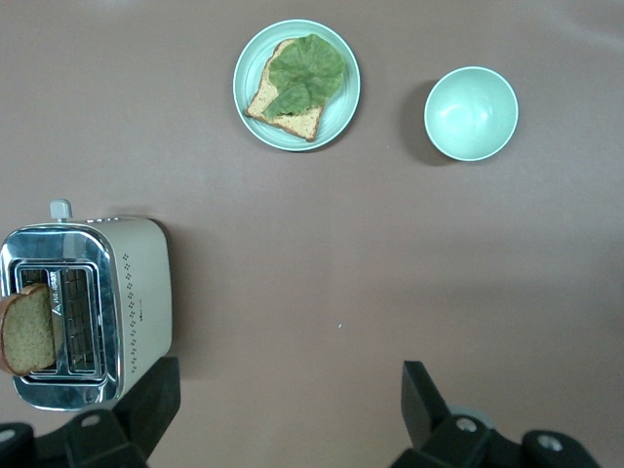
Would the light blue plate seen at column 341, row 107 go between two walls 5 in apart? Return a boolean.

False

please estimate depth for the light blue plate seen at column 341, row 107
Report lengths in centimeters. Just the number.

60

